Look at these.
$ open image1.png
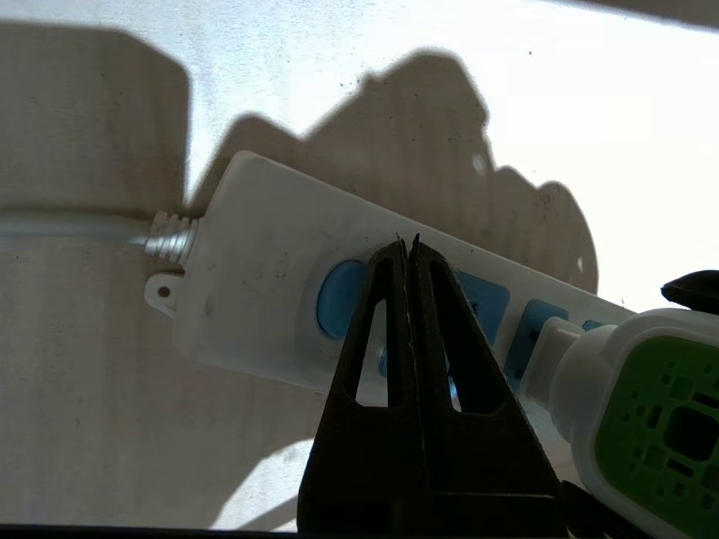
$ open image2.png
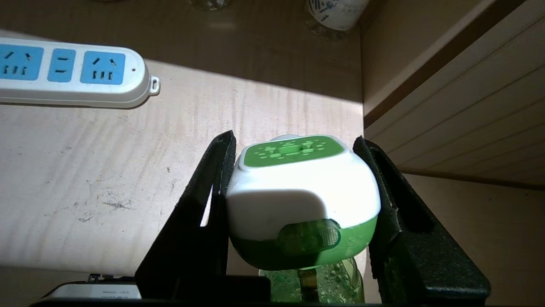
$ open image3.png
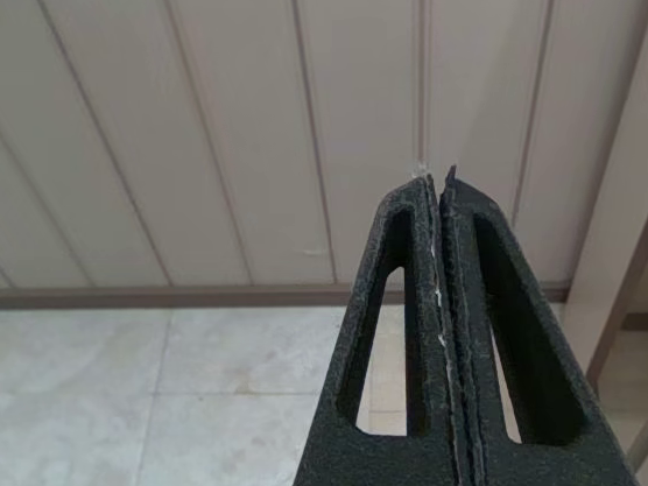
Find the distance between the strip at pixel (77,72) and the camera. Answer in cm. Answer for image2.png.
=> 24.0
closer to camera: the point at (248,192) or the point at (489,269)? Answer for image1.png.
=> point at (248,192)
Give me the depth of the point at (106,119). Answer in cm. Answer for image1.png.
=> 12.9
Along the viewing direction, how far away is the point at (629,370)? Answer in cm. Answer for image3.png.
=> 99.3
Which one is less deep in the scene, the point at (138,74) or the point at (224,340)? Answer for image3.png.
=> point at (138,74)
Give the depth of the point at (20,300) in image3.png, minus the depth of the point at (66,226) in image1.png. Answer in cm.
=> 93.3
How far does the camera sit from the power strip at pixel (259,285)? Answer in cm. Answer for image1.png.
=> 13.8
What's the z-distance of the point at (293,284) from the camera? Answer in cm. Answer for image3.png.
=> 102.6
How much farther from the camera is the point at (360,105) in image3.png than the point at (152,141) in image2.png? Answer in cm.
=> 50.0
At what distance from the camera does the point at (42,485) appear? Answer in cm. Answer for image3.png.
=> 93.7
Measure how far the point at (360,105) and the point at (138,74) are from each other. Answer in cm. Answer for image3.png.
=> 21.9
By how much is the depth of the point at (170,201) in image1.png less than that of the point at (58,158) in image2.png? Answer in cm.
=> 10.0
